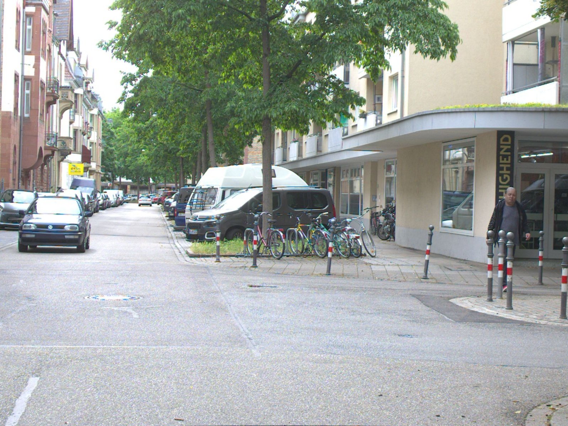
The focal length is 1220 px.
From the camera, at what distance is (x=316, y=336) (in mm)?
12746

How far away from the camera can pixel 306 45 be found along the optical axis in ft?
105

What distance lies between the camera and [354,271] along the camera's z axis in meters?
24.6

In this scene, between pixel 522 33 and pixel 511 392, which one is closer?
pixel 511 392

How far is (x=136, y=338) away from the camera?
39.6 ft

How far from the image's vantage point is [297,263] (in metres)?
26.4

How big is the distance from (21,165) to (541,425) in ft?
191

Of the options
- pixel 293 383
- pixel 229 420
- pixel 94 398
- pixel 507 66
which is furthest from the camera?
pixel 507 66

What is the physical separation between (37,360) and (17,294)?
5.91 m

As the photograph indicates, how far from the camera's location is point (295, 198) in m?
34.5

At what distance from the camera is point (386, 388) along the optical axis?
9417mm

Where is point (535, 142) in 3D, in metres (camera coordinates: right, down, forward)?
(6.28, -1.74, 30.38)

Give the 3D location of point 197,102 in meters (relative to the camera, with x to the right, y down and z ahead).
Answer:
(-3.85, -4.89, 54.40)

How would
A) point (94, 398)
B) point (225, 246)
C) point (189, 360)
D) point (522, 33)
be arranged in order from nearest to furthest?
point (94, 398) → point (189, 360) → point (225, 246) → point (522, 33)

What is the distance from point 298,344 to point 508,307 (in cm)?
554

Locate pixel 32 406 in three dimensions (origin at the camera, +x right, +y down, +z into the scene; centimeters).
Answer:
(-172, 131, 830)

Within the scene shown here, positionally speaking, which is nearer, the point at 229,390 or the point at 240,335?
the point at 229,390

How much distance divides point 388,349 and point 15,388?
4.26m

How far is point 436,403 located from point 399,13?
22.0 m

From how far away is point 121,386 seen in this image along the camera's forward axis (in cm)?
914

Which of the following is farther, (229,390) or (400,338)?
(400,338)

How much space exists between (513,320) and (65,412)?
27.1 feet

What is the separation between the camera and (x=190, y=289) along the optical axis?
17.6 m
